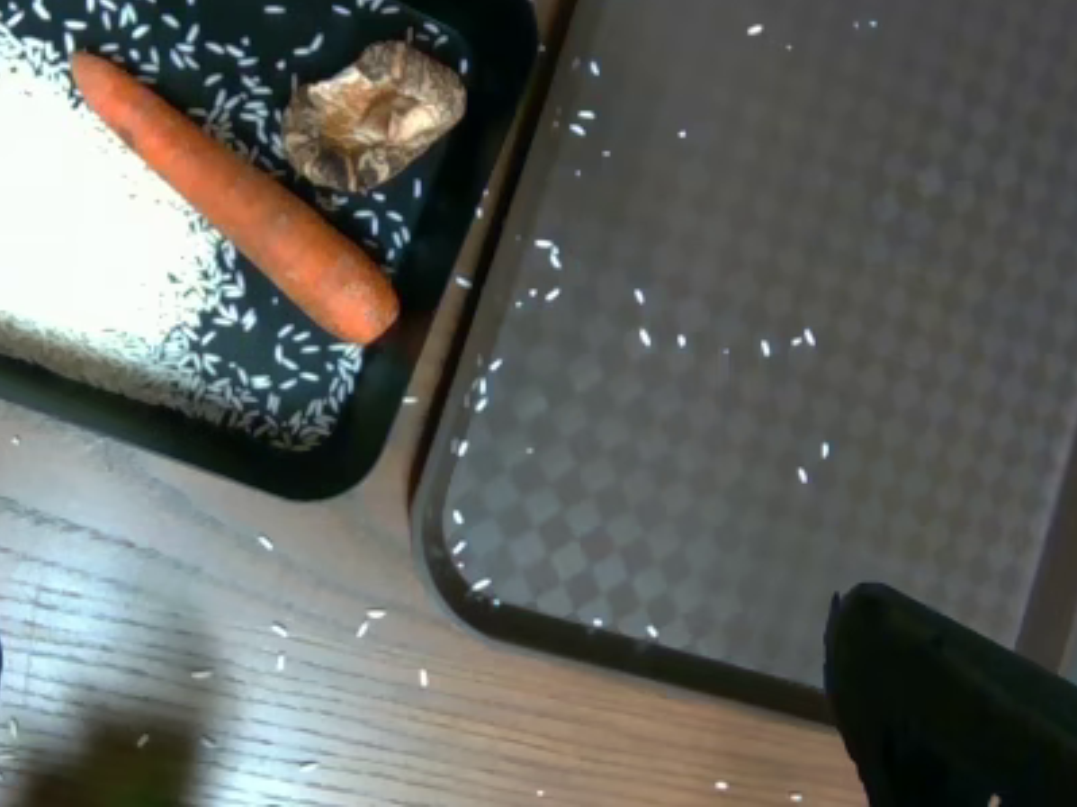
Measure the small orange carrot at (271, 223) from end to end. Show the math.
Actual span ~ 13.1 cm
Endpoints: (92, 54), (385, 330)
Apparent span = sqrt((385 - 92)**2 + (330 - 54)**2) = 403 px
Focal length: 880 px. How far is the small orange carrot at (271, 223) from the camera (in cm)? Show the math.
Depth = focal length * actual span / apparent span = 880 * 13.1 / 403 = 28.6 cm
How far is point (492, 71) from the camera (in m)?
0.318
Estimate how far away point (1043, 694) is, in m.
0.067
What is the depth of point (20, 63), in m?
0.291
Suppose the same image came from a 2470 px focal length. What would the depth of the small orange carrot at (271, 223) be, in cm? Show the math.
Depth = focal length * actual span / apparent span = 2470 * 13.1 / 403 = 80.3 cm
